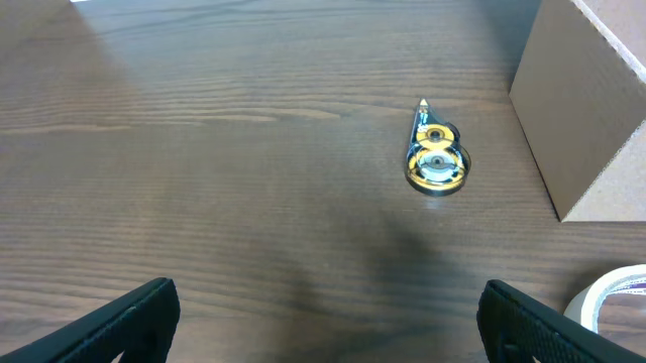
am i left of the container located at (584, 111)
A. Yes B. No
A
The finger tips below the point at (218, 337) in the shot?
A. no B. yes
A
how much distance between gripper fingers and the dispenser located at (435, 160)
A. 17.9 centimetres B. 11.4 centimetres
A
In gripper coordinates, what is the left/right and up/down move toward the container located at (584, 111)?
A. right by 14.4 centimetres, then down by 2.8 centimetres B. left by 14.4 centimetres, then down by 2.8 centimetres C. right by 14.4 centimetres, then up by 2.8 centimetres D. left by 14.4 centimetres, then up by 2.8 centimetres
C
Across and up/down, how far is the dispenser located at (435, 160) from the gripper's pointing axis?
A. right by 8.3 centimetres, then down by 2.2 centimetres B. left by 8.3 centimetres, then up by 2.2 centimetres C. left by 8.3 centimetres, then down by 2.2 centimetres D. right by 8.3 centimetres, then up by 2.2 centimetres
A
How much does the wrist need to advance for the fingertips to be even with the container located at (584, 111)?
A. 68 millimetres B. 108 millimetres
B
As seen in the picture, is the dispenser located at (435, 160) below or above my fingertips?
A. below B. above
B
